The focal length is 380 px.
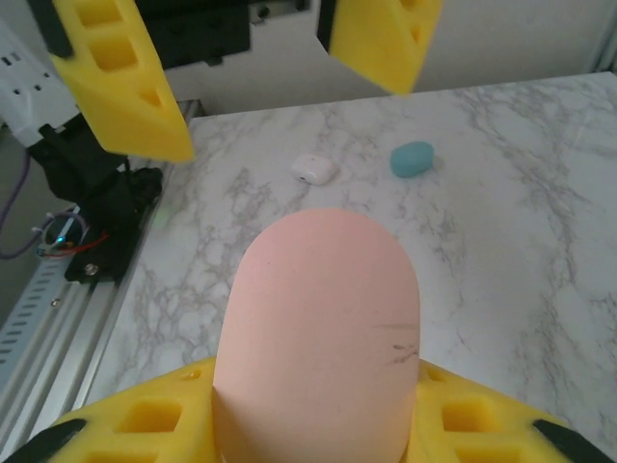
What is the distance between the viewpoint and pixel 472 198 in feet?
1.498

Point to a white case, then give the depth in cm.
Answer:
(315, 169), 50.5 cm

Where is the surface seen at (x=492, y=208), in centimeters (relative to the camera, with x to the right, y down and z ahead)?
(21.4, -2.7, 44.2)

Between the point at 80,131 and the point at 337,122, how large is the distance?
367mm

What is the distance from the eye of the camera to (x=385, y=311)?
0.255 feet

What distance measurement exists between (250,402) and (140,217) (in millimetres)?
477

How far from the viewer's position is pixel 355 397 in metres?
0.071

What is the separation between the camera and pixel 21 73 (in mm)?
307

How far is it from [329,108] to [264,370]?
613mm

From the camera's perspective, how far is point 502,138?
527mm

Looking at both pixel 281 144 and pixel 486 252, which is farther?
pixel 281 144

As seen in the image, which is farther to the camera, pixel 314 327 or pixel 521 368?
pixel 521 368

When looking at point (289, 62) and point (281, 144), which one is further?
point (289, 62)

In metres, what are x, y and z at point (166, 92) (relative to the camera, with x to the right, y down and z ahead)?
(-0.041, -0.040, 0.108)

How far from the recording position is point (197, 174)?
21.98 inches

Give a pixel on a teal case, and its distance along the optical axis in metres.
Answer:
(413, 157), 0.483 metres

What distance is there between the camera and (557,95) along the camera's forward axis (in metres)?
0.585

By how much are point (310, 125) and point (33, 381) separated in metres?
0.484

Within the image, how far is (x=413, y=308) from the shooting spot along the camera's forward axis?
79 mm
